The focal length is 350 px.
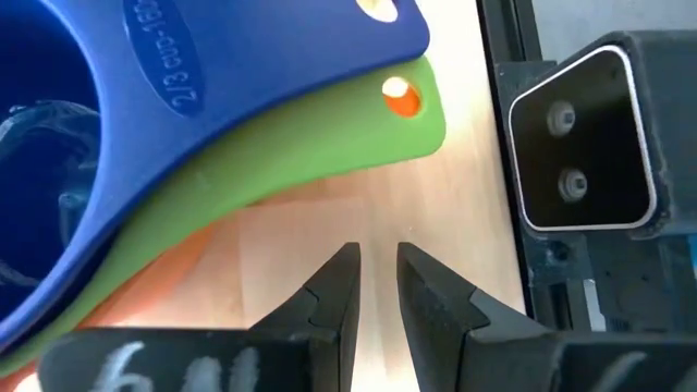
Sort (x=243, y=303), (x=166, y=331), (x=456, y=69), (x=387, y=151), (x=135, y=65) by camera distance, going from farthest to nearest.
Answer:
(x=456, y=69) → (x=243, y=303) → (x=387, y=151) → (x=135, y=65) → (x=166, y=331)

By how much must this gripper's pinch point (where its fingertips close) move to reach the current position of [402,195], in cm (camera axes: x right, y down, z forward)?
(0.9, -2.0, 2.0)

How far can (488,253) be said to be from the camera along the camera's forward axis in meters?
0.129

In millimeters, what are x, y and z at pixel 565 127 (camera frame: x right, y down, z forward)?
(61, -20, 99)

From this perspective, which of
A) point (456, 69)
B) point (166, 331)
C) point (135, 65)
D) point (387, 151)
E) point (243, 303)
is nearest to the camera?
point (166, 331)

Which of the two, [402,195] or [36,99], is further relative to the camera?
[402,195]

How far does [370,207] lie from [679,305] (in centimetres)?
8.9

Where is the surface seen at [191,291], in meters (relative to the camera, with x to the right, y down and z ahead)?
(-0.053, 0.031, 0.116)

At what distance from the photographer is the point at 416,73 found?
0.285 feet

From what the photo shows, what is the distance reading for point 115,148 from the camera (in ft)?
0.195

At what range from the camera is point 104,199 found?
0.058 meters

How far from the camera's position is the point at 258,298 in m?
0.117

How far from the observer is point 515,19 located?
0.143 meters

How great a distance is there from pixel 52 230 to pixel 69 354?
0.081 metres

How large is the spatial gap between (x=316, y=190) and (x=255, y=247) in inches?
1.14

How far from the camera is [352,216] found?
4.98 inches

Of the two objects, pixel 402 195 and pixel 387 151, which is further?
pixel 402 195

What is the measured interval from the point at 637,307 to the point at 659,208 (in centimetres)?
3.4

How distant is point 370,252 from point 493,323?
6.8 centimetres

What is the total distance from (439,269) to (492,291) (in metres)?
0.052

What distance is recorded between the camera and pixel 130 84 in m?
0.062

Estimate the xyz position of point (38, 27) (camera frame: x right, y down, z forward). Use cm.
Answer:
(-6.6, -3.6, 7.4)

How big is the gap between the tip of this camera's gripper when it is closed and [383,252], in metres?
0.017

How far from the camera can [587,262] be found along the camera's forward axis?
121mm

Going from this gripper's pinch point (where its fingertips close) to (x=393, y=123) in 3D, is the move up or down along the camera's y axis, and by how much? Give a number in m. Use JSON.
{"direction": "up", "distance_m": 0.037}

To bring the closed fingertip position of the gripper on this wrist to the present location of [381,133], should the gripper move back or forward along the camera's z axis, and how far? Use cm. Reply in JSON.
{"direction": "back", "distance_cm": 2.8}
